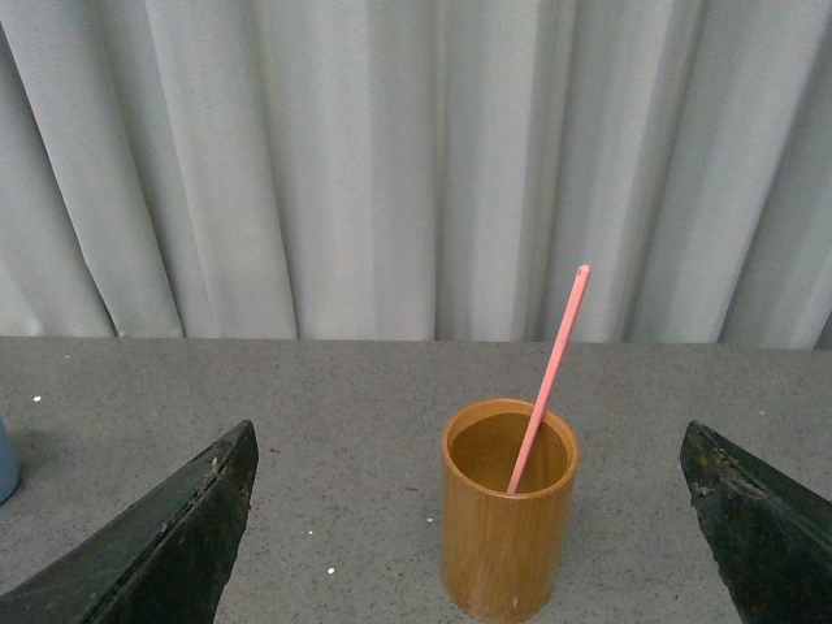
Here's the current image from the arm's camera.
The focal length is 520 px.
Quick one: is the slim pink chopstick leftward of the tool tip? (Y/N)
N.
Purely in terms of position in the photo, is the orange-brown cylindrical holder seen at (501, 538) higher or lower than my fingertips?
Lower.
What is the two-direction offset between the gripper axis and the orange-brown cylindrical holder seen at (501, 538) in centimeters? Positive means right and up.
4.0, -18.5
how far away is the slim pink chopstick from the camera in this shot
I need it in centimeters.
27.6
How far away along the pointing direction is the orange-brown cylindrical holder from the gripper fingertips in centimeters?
11.5
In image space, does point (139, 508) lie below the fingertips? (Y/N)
Y.
